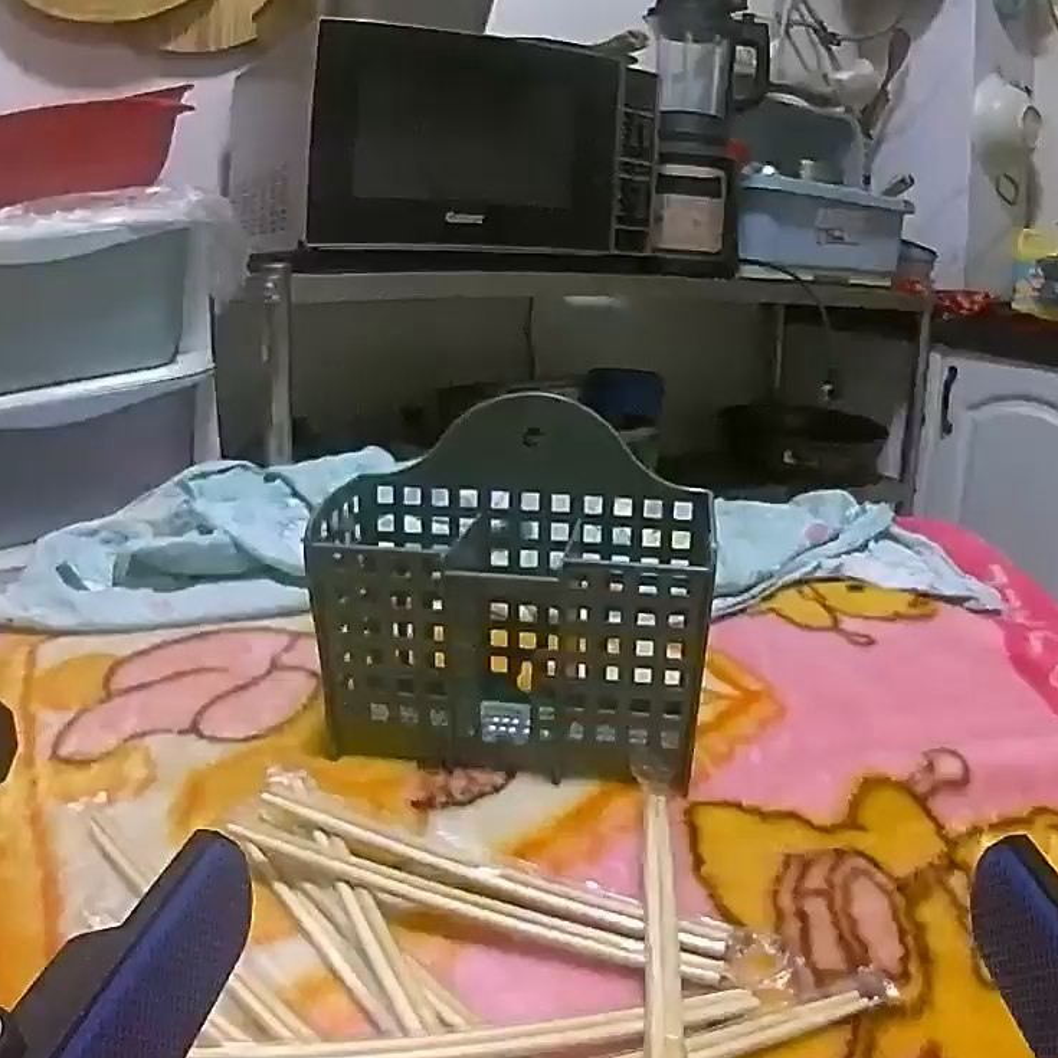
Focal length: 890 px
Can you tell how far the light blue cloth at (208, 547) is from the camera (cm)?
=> 58.2 cm
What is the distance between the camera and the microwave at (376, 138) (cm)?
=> 82.3 cm
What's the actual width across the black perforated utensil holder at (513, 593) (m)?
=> 0.176 m
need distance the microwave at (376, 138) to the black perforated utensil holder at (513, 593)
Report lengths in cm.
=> 69.5 cm
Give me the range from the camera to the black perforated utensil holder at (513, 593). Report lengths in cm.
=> 36.9 cm
